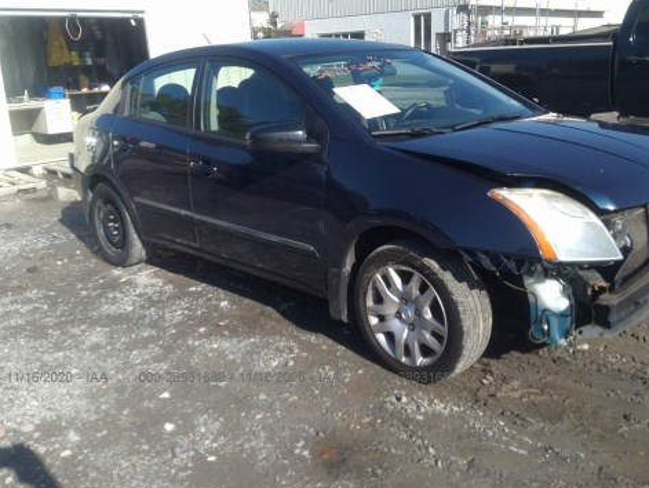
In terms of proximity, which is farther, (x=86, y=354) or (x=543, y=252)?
(x=86, y=354)

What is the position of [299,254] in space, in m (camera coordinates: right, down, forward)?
(-0.14, 0.06, 3.73)

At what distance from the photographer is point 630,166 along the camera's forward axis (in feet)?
9.81

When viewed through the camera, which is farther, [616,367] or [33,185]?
[33,185]

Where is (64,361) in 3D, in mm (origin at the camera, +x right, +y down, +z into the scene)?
(-1518, 684, 3990)

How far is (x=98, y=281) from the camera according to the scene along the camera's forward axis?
5306 millimetres

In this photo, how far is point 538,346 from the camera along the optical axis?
365 cm

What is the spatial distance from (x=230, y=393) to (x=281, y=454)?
24.9 inches

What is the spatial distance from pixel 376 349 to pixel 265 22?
180 ft

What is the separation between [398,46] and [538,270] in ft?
7.49

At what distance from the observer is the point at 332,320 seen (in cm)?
424

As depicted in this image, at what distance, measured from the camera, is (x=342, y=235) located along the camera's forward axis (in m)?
3.43

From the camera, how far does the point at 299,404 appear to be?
333 cm

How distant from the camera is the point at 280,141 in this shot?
11.2 ft

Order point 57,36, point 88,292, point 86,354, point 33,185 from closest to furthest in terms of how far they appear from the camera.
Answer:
point 86,354 → point 88,292 → point 33,185 → point 57,36

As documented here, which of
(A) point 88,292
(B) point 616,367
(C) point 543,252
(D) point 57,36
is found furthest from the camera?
(D) point 57,36

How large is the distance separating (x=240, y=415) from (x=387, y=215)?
1211 millimetres

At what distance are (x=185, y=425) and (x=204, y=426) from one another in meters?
0.10

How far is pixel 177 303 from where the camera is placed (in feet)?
15.4

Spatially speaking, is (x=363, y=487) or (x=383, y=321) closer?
(x=363, y=487)

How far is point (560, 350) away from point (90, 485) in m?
2.43

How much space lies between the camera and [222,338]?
4114 mm

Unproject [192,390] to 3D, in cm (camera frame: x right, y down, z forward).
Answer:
(-69, 77, 356)
